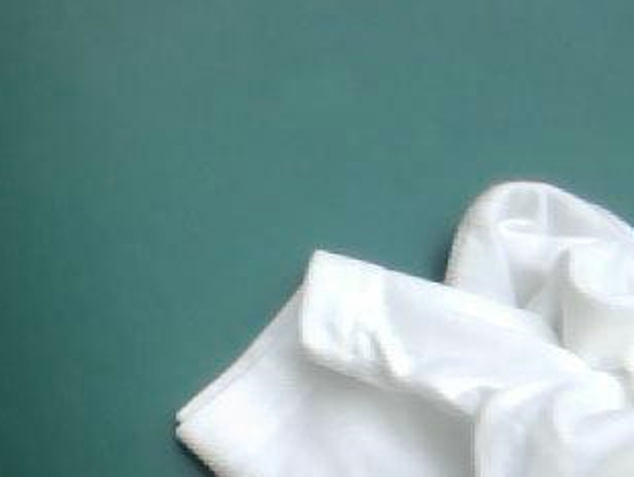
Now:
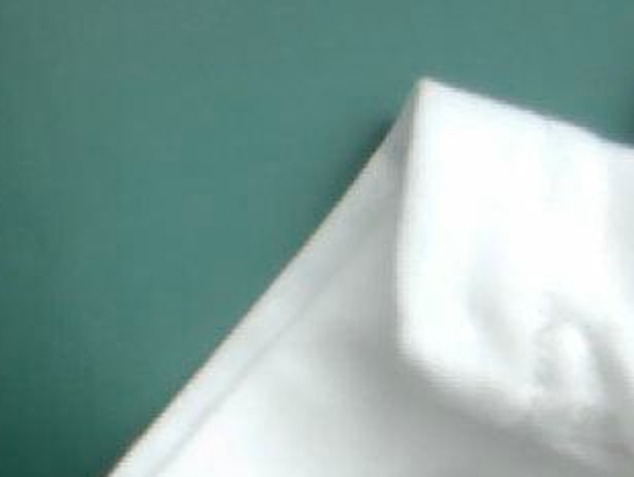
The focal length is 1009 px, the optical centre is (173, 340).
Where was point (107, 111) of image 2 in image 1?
[186, 245]
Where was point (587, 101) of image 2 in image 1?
[395, 239]
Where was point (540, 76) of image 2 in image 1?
[374, 229]
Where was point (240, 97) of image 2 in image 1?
[242, 239]
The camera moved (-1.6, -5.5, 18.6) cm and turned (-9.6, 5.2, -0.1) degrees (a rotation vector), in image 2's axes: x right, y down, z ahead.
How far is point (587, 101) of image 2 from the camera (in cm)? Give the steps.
In image 1: (395, 239)
Lens distortion: small
Without the rotation = (395, 239) rotated by (9.6, -5.2, 0.1) degrees = (306, 67)
Shift in x = 306 - 587 = -281 px
Pixels from centre = 306 - 173 = 133 px
Depth = (focal length · move right - pixels from centre · move ahead) / shift = (1009 · (-1.6) - 133 · 18.6) / (-281) = (-1614.4 - 2473.8) / (-281) = -4088.2 / (-281) = 14.5 cm
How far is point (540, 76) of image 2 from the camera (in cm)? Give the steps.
In image 1: (374, 229)
Lens distortion: small
Without the rotation = (374, 229) rotated by (9.6, -5.2, 0.1) degrees = (285, 56)
Shift in x = 285 - 540 = -255 px
Pixels from centre = 285 - 173 = 112 px
Depth = (focal length · move right - pixels from centre · move ahead) / shift = (1009 · (-1.6) - 112 · 18.6) / (-255) = (-1614.4 - 2083.2) / (-255) = -3697.6 / (-255) = 14.5 cm
